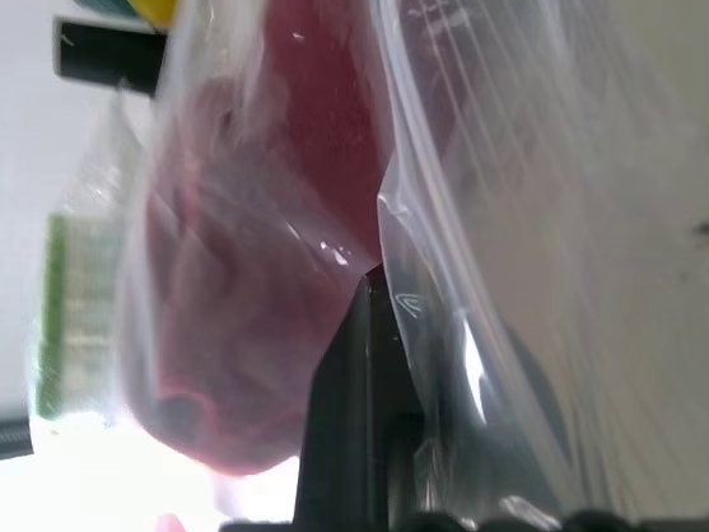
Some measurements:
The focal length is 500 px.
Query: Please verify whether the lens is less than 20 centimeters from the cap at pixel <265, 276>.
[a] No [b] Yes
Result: [b]
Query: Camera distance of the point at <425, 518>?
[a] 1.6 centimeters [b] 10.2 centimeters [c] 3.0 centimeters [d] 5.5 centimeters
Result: [d]
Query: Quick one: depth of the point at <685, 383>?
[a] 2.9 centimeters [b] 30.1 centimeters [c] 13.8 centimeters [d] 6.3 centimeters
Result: [c]
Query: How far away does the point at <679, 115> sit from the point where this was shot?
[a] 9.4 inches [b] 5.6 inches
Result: [b]
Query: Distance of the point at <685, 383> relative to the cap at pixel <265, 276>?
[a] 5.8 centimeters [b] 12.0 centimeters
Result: [b]
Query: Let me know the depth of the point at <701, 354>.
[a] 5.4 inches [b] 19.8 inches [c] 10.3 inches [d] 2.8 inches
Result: [a]
